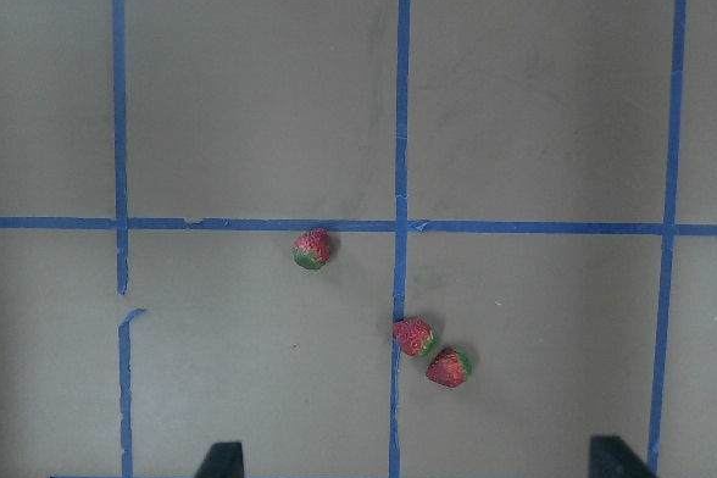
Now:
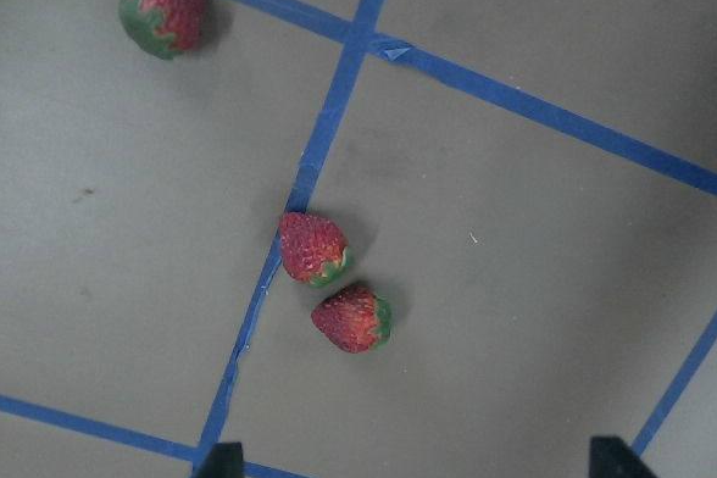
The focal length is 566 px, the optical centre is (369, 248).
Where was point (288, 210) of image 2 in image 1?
[394, 321]
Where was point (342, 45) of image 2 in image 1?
[394, 232]
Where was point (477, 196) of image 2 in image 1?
[490, 280]
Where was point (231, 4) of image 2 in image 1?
[337, 233]
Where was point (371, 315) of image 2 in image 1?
[457, 361]
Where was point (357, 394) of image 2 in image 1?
[469, 416]
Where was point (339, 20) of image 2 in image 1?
[389, 221]
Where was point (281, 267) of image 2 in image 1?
[401, 352]
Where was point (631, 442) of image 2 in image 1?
[650, 395]
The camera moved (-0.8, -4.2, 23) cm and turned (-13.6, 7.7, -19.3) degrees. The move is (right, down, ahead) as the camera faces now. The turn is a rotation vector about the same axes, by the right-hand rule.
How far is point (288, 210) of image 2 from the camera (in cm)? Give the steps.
Match in image 1: (394, 321)
Lens distortion: small
With the camera's turn undone = (394, 321) rotated by (13.6, -7.7, 19.3) degrees = (316, 180)
Parallax in y = 180 − 210 = -30 px
Pixels from centre = 180 − 248 = -68 px
Depth = (focal length × move down − pixels from centre × move ahead) / parallax = (566 × (-4.2) − (-68) × 23) / (-30) = (-2377.2 − (-1564)) / (-30) = -813.2 / (-30) = 27.1 cm
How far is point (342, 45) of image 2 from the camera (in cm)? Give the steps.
Match in image 1: (394, 232)
Lens distortion: small
With the camera's turn undone = (394, 232) rotated by (13.6, -7.7, 19.3) degrees = (346, 93)
Parallax in y = 93 − 45 = 48 px
Pixels from centre = 93 − 248 = -155 px
Depth = (focal length × move down − pixels from centre × move ahead) / parallax = (566 × (-4.2) − (-155) × 23) / 48 = (-2377.2 − (-3565)) / 48 = 1187.8 / 48 = 24.7 cm
